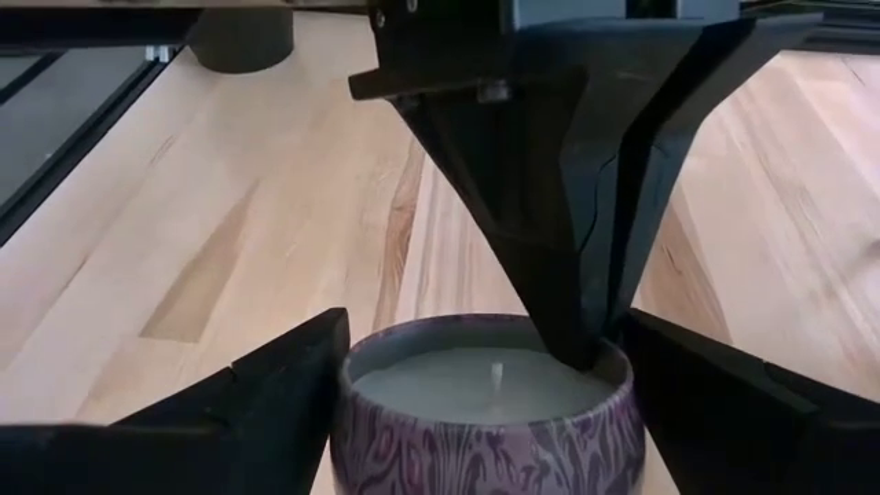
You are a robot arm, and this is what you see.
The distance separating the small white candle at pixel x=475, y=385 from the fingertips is 0.7in.
